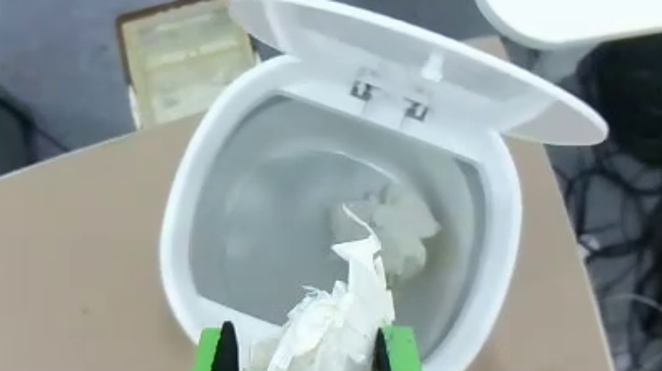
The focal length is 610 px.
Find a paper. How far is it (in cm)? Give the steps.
Location: (398, 214)
Opposite edges: (358, 200), (427, 257)
Size in pixels = sqrt((427 - 358)^2 + (257 - 200)^2) = 89 px
Actual size: about 5.2 cm
Distance = focal length * actual size / size in pixels = 610 * 5.2 / 89 = 35.6 cm
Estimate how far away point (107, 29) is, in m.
1.276
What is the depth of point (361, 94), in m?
0.233
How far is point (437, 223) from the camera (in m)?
0.332
